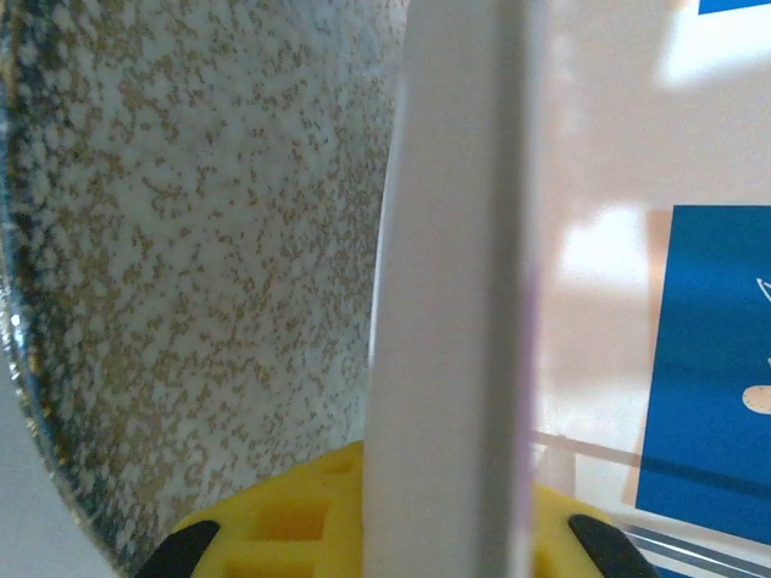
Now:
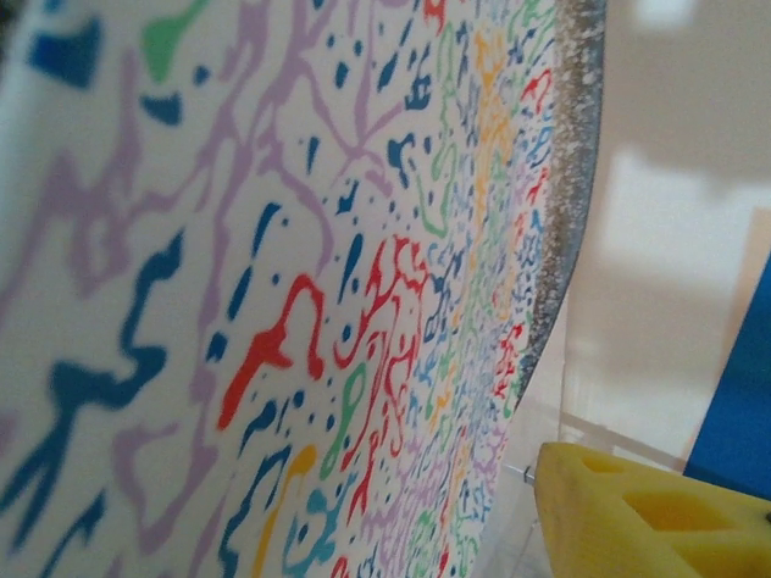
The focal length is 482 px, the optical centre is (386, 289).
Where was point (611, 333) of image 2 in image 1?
[554, 344]
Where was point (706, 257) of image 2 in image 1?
[621, 262]
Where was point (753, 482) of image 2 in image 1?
[699, 465]
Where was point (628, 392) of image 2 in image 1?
[578, 398]
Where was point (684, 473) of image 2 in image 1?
[641, 469]
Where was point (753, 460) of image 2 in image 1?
[695, 443]
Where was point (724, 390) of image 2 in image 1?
[658, 381]
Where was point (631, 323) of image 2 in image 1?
[569, 332]
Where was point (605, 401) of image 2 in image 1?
[559, 411]
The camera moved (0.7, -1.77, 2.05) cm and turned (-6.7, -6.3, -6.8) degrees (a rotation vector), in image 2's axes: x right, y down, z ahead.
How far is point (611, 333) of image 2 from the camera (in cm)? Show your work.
Same point in image 1: (554, 344)
Lens distortion: small
With the camera's turn undone = (554, 344) rotated by (6.7, 6.3, 6.8) degrees = (609, 312)
Disparity in y = 312 - 333 = -21 px
Pixels from centre = 312 - 289 = 23 px
Depth = (focal length * move down - pixels from centre * move ahead) / disparity = (482 * (-1.77) - 23 * 2.05) / (-21) = (-853.14 - 47.15) / (-21) = -900.29 / (-21) = 42.9 cm
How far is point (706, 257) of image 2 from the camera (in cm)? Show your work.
Same point in image 1: (621, 262)
Lens distortion: small
With the camera's turn undone = (621, 262) rotated by (6.7, 6.3, 6.8) degrees = (699, 235)
Disparity in y = 235 - 257 = -22 px
Pixels from centre = 235 - 289 = -54 px
Depth = (focal length * move down - pixels from centre * move ahead) / disparity = (482 * (-1.77) - (-54) * 2.05) / (-22) = (-853.14 - (-110.7)) / (-22) = -742.44 / (-22) = 33.7 cm
